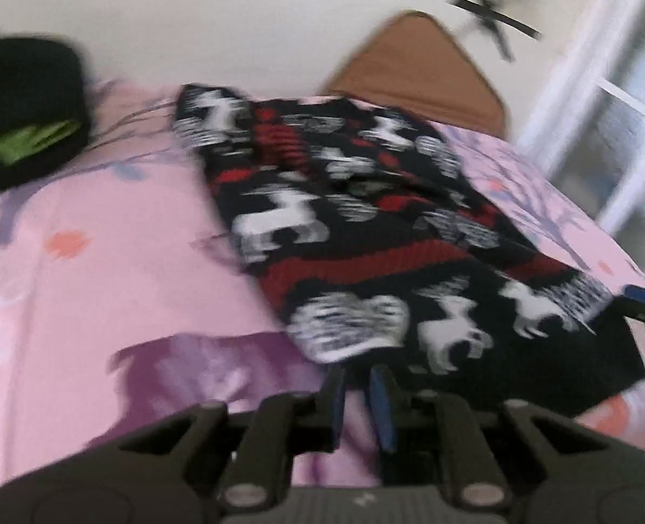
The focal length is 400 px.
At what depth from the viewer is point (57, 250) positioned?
0.815 feet

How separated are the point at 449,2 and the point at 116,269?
2.109 feet

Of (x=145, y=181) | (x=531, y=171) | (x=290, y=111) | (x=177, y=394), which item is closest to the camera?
(x=177, y=394)

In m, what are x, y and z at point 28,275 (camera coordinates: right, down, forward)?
(-0.207, 0.007, 0.224)

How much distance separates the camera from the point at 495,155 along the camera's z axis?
65.6cm

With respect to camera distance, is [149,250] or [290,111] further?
[290,111]

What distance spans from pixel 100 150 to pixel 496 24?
0.685 meters

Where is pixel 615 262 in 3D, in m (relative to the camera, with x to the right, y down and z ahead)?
(0.466, -0.004, 0.514)

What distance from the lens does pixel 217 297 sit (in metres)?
0.261

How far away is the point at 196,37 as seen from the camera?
0.485m

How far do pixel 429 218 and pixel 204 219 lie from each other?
0.209m

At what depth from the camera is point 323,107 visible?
0.531m

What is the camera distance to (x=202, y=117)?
40.7cm

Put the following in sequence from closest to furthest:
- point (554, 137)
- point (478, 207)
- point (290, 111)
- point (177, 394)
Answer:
point (177, 394) → point (478, 207) → point (290, 111) → point (554, 137)

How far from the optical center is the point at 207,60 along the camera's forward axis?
518 mm

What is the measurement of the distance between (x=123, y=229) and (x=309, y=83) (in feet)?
1.410

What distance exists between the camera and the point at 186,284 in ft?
0.860

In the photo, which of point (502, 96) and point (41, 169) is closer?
point (41, 169)

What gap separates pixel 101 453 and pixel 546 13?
906 millimetres

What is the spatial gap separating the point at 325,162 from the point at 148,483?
1.199ft

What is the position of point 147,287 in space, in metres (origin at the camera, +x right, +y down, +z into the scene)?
(-0.118, 0.016, 0.251)

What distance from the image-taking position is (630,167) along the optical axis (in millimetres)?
624

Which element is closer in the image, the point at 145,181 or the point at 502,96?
the point at 145,181
